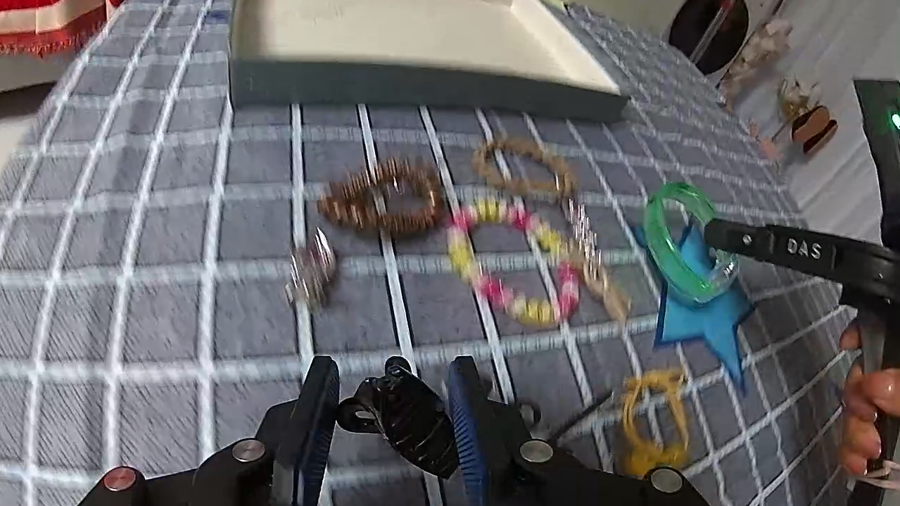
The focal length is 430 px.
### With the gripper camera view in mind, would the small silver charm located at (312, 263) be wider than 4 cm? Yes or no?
No.

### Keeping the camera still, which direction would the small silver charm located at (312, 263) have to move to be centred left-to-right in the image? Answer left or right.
Right.

